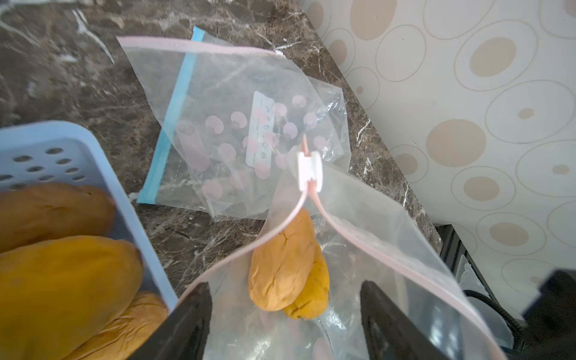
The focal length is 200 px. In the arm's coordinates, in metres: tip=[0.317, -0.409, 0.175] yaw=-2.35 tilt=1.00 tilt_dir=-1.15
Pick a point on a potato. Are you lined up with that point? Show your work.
Potato: pixel (64, 215)
Where the gripper would land if lowered vertically: (214, 285)
Offset right in the image ~ -0.116 m
Offset up in the image ~ 0.042 m
Image right, in the arm's axes = (cos(yaw), sin(yaw)) = (cos(-2.35), sin(-2.35)) = (-0.703, -0.711)
Image up, in the arm's axes = (-sin(yaw), cos(yaw)) = (0.711, -0.703)
Move = offset right * image right + offset up * image up = -0.116 * (-0.703, -0.711) + 0.042 * (0.711, -0.703) = (0.111, 0.053) m
Goal = tip + move = (0.317, -0.409) + (0.111, 0.053) = (0.428, -0.356) m
Length of the move = sqrt(0.111**2 + 0.053**2) = 0.123 m
Lined up (within 0.02 m)? 0.123 >= 0.02, so no
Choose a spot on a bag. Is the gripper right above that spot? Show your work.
Bag: pixel (235, 121)
Where the gripper would land if lowered vertically: (214, 285)
Offset right in the image ~ -0.001 m
Offset up in the image ~ 0.200 m
Image right, in the arm's axes = (cos(yaw), sin(yaw)) = (cos(-2.35), sin(-2.35)) = (-0.703, -0.711)
Image up, in the arm's axes = (-sin(yaw), cos(yaw)) = (0.711, -0.703)
Move = offset right * image right + offset up * image up = -0.001 * (-0.703, -0.711) + 0.200 * (0.711, -0.703) = (0.143, -0.140) m
Goal = tip + move = (0.317, -0.409) + (0.143, -0.140) = (0.460, -0.549) m
Length of the move = sqrt(0.143**2 + (-0.140)**2) = 0.200 m
Lined up (within 0.02 m)? 0.200 >= 0.02, so no
